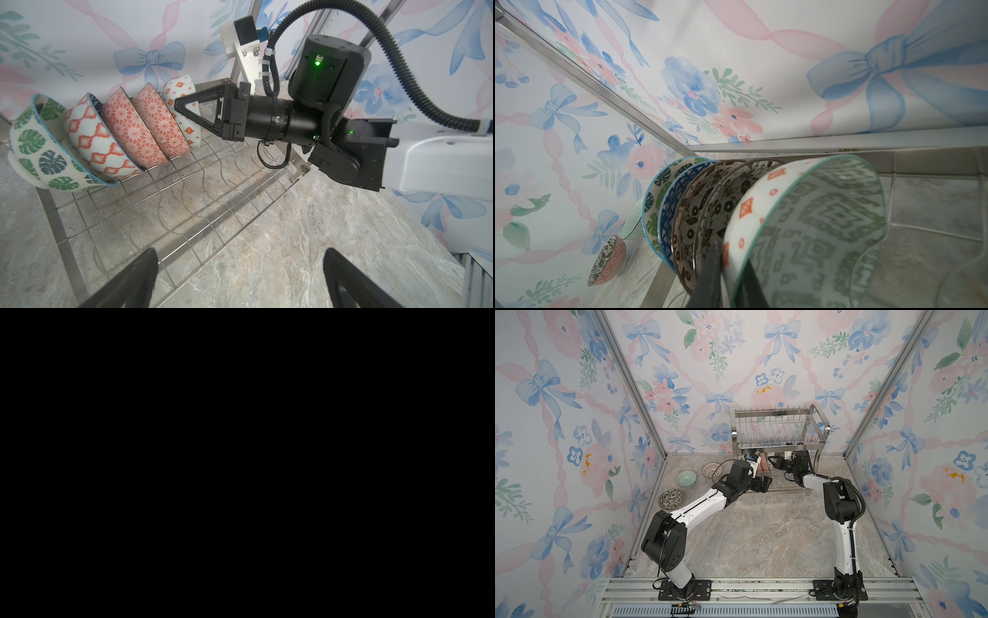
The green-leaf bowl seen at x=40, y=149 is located 215 mm from the end effector's fingertips.
